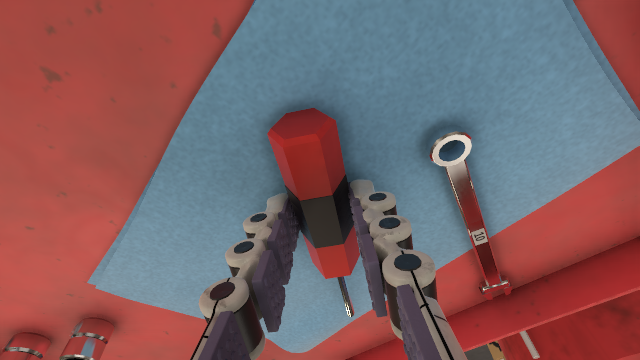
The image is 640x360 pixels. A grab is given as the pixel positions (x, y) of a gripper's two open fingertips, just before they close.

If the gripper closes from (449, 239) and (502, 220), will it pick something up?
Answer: Yes

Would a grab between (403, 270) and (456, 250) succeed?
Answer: No

